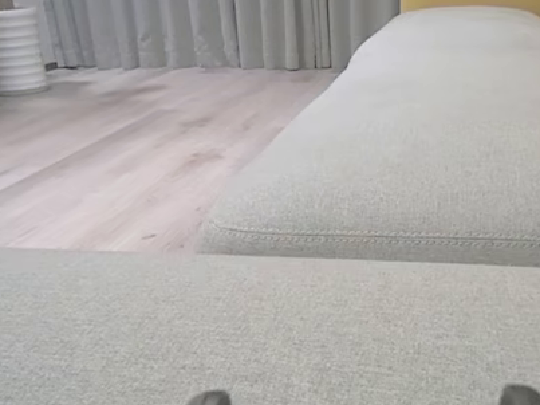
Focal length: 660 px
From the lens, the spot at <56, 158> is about 2.31m away.
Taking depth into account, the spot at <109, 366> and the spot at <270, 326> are 0.08m apart.
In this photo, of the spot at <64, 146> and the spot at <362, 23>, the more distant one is the spot at <362, 23>.
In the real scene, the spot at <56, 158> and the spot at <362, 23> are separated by 1.99m, point to point.
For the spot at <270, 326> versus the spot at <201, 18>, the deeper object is the spot at <201, 18>.
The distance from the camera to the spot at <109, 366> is 0.32m.
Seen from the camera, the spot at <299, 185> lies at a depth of 0.68m.
